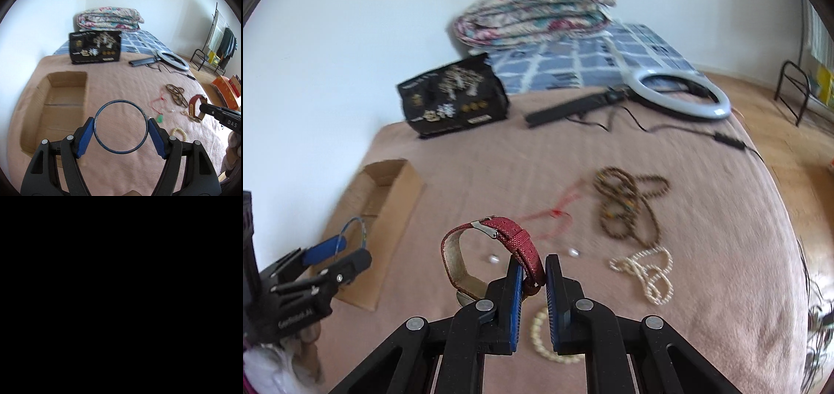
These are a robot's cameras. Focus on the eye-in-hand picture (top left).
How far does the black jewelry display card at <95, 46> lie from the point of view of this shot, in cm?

~35.1 centimetres

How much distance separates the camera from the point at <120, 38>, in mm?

~351 millimetres

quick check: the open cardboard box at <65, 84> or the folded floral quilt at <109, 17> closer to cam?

The open cardboard box

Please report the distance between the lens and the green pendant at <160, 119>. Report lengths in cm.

~26.2 centimetres

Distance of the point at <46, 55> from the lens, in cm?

~41.7 centimetres

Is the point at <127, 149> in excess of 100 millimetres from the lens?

Yes

